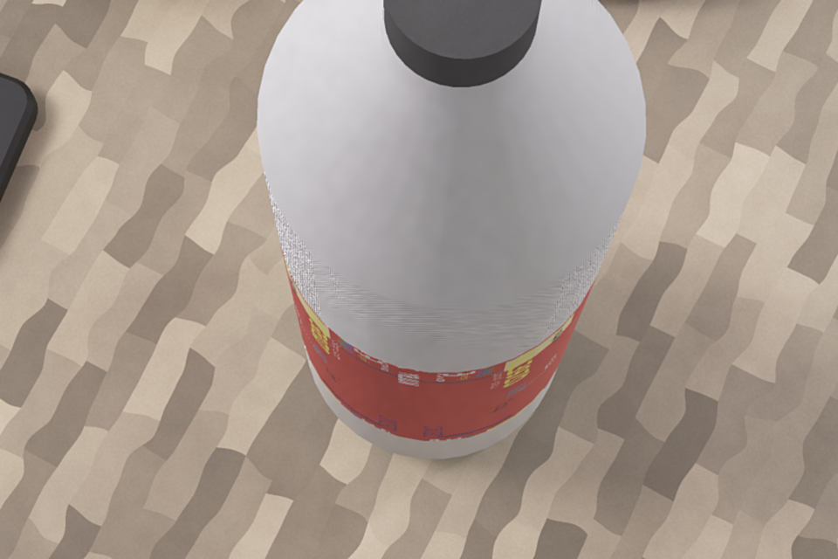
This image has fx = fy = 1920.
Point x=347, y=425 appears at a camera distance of 0.650 metres.
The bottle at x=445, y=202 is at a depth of 0.399 metres.
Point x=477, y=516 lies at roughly 0.645 metres from the camera.
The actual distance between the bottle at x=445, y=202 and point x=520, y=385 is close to 0.163 metres.
